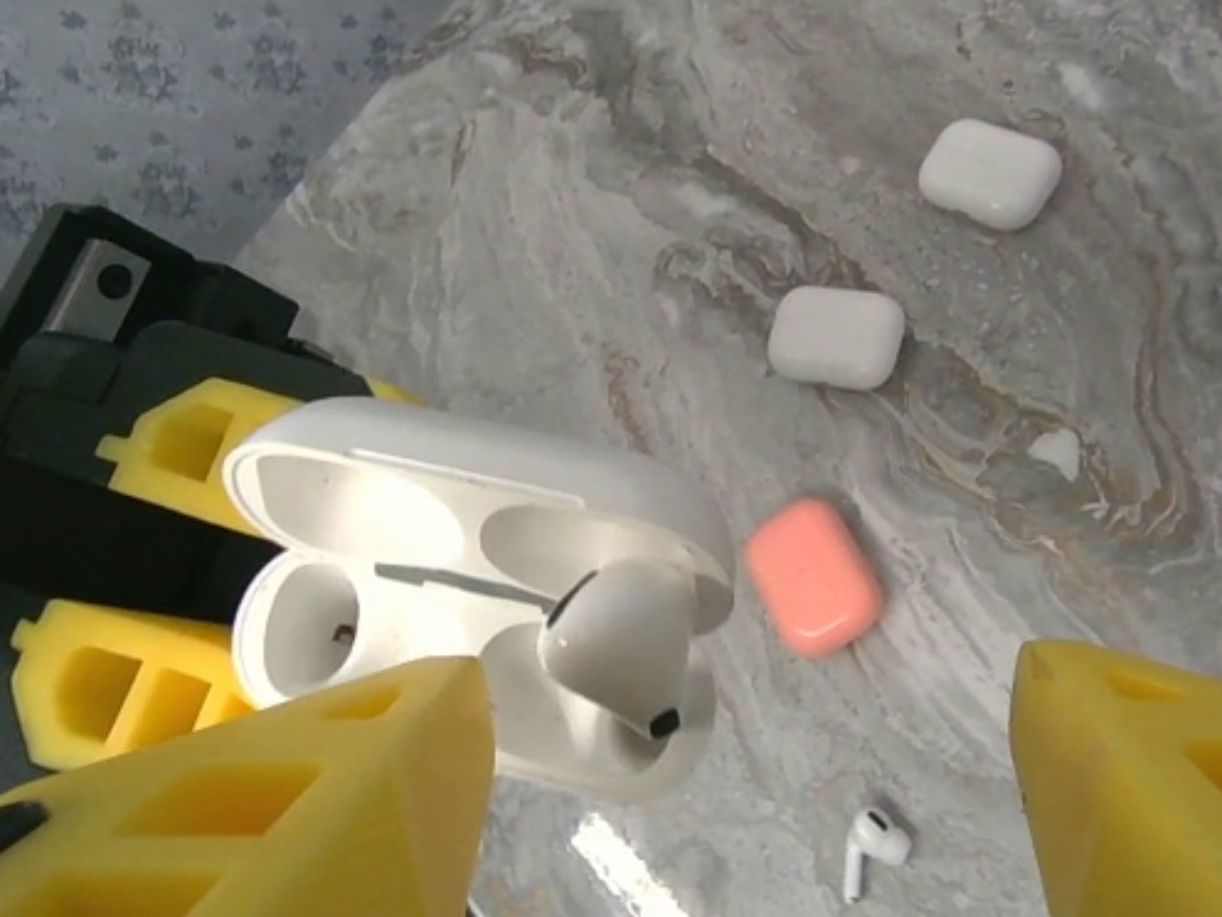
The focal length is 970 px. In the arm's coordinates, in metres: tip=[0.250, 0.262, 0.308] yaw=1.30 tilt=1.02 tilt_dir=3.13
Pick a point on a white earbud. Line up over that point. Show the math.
White earbud: at (619, 634)
Where the gripper would land: (1075, 828)
Offset right in the image ≈ -0.013 m
Offset up in the image ≈ 0.006 m
Image right, in the arm's axes = (cos(yaw), sin(yaw)) = (cos(1.30), sin(1.30)) = (0.267, 0.964)
Image up, in the arm's axes = (-sin(yaw), cos(yaw)) = (-0.964, 0.267)
Move = offset right × image right + offset up × image up = -0.013 × (0.267, 0.964) + 0.006 × (-0.964, 0.267) = (-0.009, -0.011) m
Target = tip + move = (0.250, 0.262) + (-0.009, -0.011) = (0.241, 0.251) m
Distance to move = √((-0.009)² + (-0.011)²) = 0.014 m
Lined up before moving (within 0.02 m)? 0.014 < 0.02, so yes
